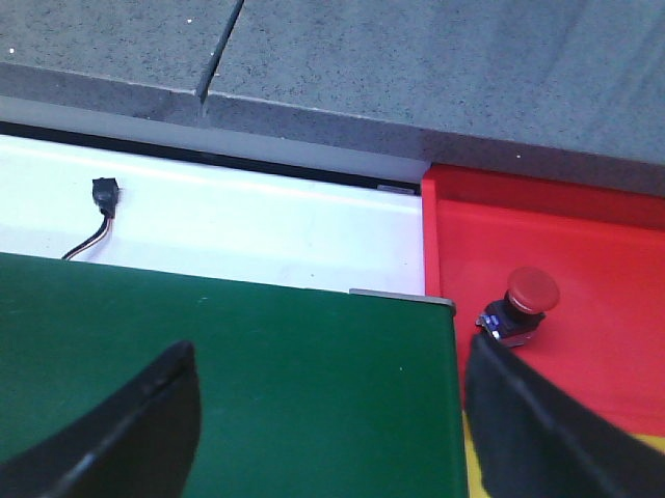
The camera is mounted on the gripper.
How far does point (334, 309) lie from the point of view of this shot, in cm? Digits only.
35.7
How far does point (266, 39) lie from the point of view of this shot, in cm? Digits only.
51.0
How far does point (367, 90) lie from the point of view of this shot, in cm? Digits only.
47.6
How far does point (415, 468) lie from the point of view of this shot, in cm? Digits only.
30.0
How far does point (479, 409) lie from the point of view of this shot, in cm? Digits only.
11.6
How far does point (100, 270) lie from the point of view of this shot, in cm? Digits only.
35.5
